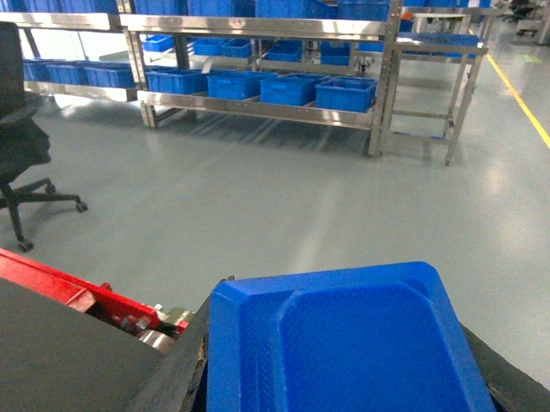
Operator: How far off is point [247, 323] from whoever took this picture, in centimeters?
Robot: About 6.4 cm.
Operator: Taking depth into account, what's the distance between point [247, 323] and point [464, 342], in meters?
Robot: Approximately 0.040 m.
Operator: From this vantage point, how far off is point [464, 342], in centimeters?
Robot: Point [464, 342] sits about 6.4 cm away.
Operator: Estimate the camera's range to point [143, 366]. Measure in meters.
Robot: 0.349 m from the camera.
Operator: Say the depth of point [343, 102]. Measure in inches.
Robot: Roughly 92.6 in from the viewpoint.
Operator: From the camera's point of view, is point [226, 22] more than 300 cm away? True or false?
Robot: False
